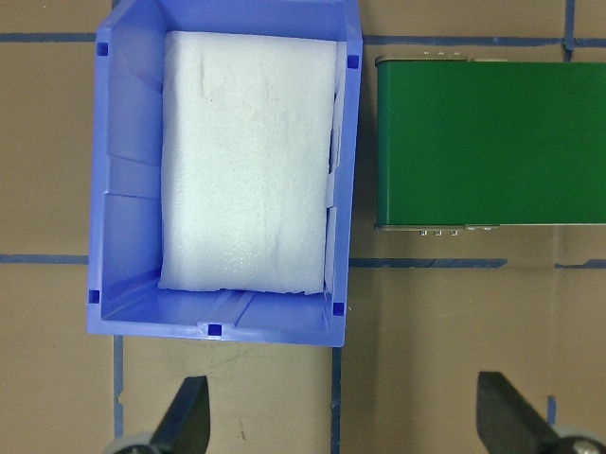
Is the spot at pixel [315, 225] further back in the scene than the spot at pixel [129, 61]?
Yes

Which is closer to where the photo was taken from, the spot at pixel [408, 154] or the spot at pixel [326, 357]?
Of the two, the spot at pixel [408, 154] and the spot at pixel [326, 357], the one nearest the camera is the spot at pixel [408, 154].

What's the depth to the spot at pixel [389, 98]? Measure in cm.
From the look of it, the spot at pixel [389, 98] is 40.1 cm from the camera.

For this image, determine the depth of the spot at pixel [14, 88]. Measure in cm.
From where the picture was taken, the spot at pixel [14, 88] is about 46.8 cm away.

